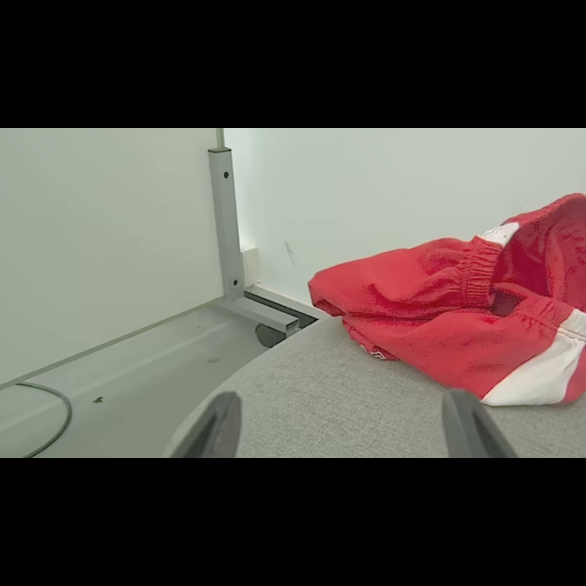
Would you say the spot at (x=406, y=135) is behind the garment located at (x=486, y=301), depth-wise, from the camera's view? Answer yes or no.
Yes.
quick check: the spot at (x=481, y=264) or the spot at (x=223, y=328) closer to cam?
The spot at (x=481, y=264).
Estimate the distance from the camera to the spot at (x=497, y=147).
75.3 centimeters.
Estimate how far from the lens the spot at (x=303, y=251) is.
104.6 centimeters.
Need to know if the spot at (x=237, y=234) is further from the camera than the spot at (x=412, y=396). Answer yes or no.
Yes.
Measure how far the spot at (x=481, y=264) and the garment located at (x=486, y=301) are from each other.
2.7 centimeters.
